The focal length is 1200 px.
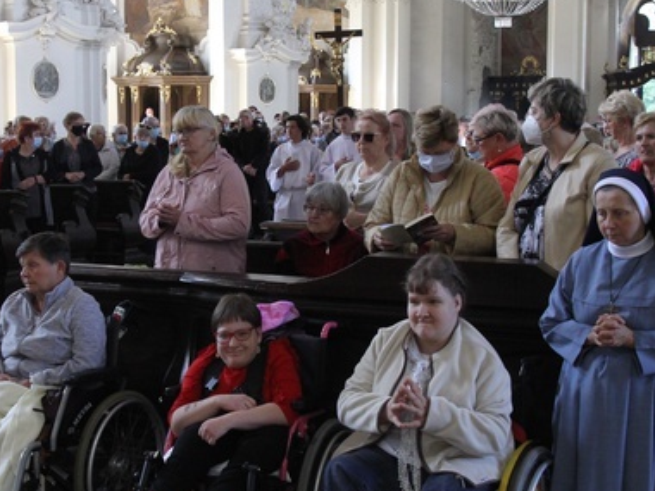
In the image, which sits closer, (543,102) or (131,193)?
(543,102)

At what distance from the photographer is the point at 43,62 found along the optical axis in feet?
53.4

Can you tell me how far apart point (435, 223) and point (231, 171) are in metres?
1.29

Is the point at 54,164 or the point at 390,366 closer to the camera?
the point at 390,366

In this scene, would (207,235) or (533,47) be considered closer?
(207,235)

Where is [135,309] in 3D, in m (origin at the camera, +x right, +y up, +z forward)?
(-0.83, -0.28, 5.15)

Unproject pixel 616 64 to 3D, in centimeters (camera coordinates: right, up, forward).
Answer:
(755, 474, 3206)

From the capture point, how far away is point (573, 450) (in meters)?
3.90

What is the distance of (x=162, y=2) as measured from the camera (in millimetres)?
24274

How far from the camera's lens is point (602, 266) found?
3952 millimetres

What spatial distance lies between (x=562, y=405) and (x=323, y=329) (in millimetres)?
925

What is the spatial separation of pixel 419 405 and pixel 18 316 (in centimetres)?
192

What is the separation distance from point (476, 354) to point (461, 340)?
68 mm

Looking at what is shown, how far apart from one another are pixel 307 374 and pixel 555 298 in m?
0.94

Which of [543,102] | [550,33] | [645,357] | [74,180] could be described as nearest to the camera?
[645,357]

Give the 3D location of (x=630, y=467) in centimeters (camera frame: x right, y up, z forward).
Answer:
(95, -70, 386)

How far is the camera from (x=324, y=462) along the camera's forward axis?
3899 mm

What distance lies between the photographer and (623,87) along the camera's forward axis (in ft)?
96.4

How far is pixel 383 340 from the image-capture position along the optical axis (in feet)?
13.1

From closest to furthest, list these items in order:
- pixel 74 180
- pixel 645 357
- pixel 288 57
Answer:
pixel 645 357 → pixel 74 180 → pixel 288 57

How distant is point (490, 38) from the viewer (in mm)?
30118

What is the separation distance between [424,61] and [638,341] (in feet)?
83.0

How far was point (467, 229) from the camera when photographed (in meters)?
4.84
